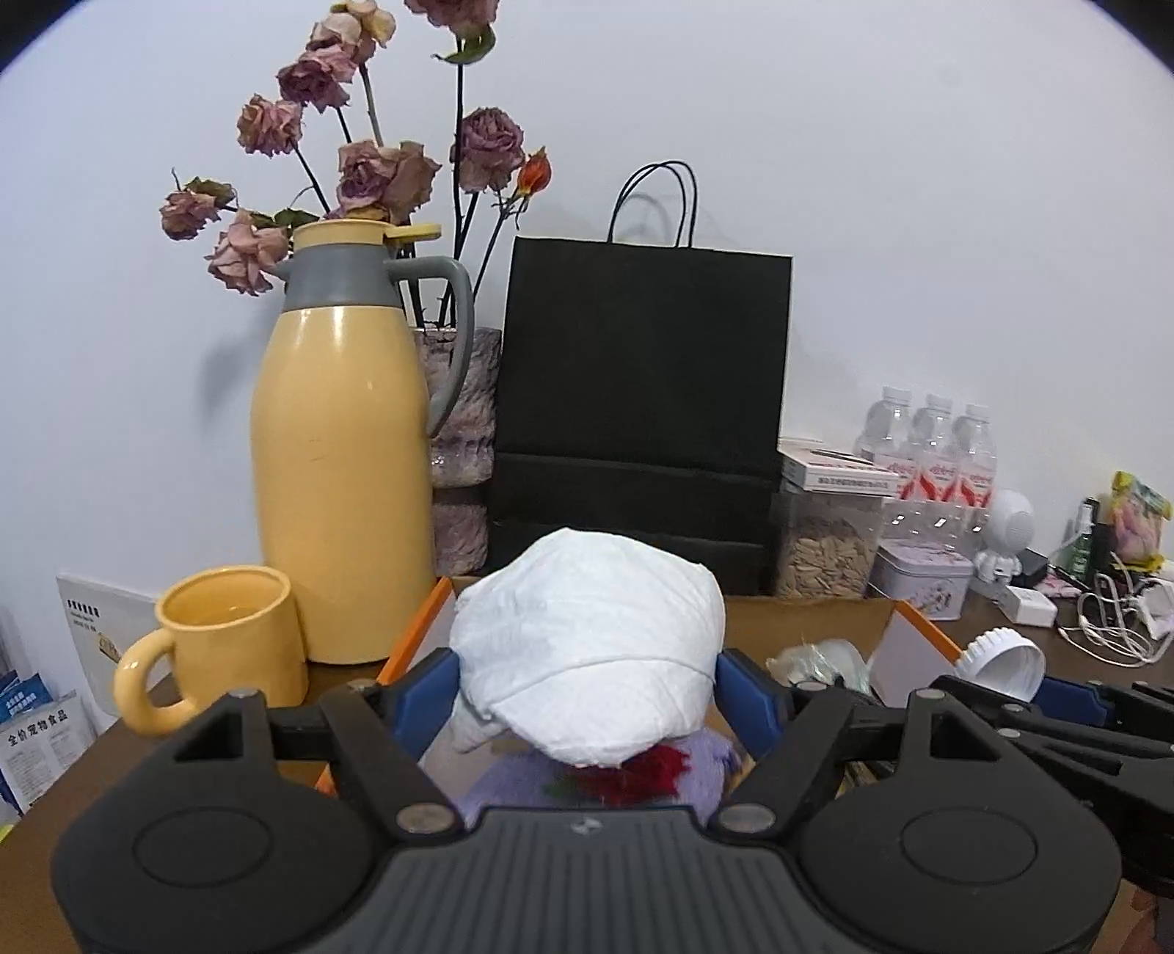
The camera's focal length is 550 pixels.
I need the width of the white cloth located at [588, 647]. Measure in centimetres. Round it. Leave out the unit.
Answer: 7
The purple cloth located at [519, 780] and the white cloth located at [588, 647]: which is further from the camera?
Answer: purple cloth
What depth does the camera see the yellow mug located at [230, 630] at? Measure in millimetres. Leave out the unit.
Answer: 257
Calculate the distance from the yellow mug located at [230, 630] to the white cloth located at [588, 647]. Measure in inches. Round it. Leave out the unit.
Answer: 9
